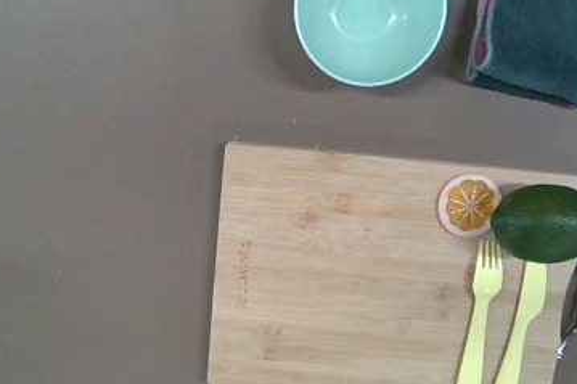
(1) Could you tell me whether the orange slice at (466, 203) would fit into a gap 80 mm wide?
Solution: yes
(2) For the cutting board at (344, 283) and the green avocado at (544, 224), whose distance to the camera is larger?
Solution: the cutting board
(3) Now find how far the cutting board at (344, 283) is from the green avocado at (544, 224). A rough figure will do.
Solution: approximately 178 mm
